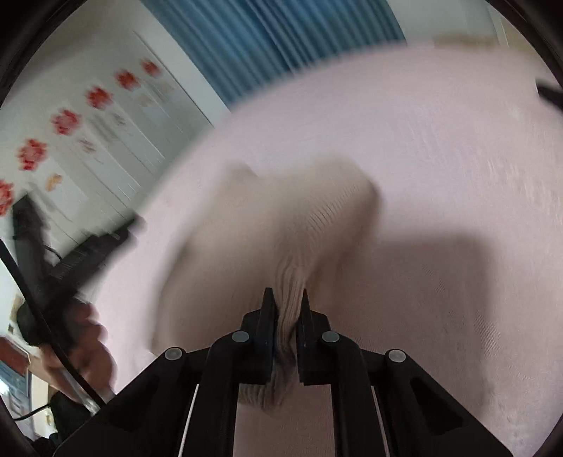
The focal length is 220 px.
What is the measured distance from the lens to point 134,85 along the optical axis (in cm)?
129.2

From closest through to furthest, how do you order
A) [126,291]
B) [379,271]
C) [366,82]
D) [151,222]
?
[379,271]
[126,291]
[366,82]
[151,222]

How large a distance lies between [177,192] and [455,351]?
2.411ft

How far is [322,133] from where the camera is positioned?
14.50 inches

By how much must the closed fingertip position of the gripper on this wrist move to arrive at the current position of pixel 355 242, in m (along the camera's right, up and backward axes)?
(0.063, 0.034, -0.062)

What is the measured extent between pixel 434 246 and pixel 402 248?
29 mm

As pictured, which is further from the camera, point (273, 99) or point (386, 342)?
point (273, 99)

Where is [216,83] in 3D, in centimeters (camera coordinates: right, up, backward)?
(-70.1, 159.7, -173.9)

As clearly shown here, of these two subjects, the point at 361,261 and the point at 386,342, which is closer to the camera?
the point at 386,342

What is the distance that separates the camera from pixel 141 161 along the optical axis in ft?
4.753

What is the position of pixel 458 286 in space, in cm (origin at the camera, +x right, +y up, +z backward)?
(12.8, -3.5, -12.0)

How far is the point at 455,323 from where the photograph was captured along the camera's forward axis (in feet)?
0.353

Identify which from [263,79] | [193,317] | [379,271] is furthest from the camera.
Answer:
[263,79]

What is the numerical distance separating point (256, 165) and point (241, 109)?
87.8cm

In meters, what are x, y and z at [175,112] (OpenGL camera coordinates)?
(-1.124, 1.314, -1.769)

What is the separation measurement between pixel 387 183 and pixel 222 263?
217mm

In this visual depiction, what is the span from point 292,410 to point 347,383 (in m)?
0.112

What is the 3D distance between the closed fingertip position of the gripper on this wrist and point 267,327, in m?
0.043

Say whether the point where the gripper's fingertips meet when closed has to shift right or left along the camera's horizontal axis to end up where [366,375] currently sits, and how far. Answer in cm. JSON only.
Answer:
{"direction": "right", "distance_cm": 2.5}

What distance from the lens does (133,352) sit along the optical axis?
0.260 m

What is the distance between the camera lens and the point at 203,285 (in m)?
0.256

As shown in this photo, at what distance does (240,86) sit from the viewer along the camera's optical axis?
1.753 meters

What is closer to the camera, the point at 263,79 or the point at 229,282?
the point at 229,282

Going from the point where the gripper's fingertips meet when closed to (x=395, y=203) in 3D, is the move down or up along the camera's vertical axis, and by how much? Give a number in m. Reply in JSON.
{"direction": "up", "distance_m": 0.072}

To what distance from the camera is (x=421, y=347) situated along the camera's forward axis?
0.112 metres

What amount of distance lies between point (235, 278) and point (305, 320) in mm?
159

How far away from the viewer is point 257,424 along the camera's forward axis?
12.7cm
